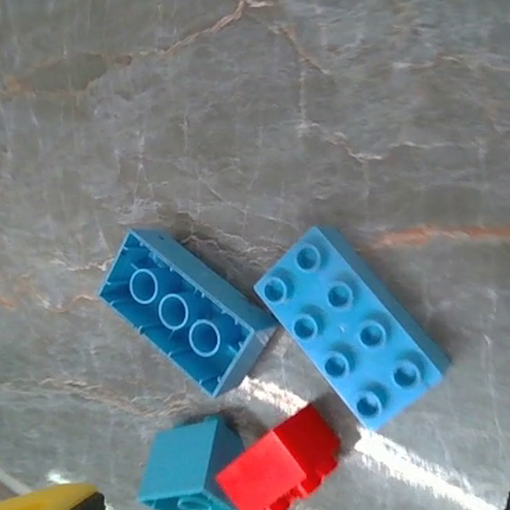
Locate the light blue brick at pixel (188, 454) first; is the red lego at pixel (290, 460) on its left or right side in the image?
right

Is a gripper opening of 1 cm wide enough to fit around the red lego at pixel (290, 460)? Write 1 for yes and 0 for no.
0

